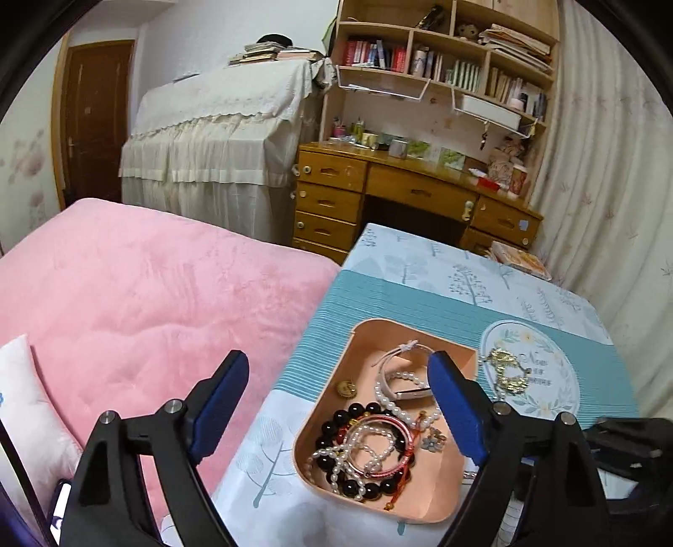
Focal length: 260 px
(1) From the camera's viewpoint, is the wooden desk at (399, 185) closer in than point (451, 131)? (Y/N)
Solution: Y
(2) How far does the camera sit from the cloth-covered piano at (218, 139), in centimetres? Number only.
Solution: 107.4
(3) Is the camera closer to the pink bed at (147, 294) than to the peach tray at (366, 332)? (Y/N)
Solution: N
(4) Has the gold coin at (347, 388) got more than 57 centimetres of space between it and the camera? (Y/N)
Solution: N
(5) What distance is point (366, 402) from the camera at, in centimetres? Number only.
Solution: 22.9
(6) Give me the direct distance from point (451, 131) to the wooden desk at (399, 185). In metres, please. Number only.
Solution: 0.674
